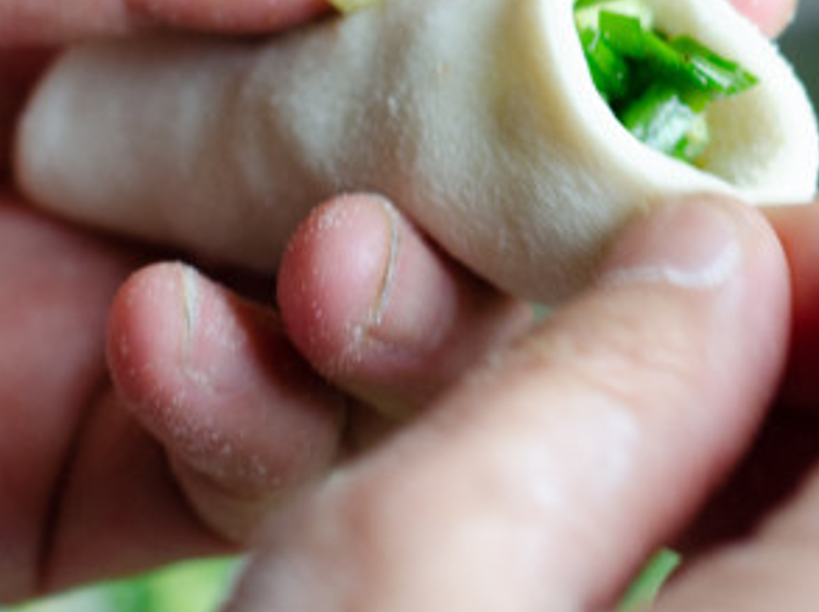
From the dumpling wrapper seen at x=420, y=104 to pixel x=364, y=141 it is 1 cm.
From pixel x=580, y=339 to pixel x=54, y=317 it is 11 cm.
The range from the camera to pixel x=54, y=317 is 34 cm.
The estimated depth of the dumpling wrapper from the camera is 30 cm.
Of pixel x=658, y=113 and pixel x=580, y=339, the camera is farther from pixel x=658, y=113.
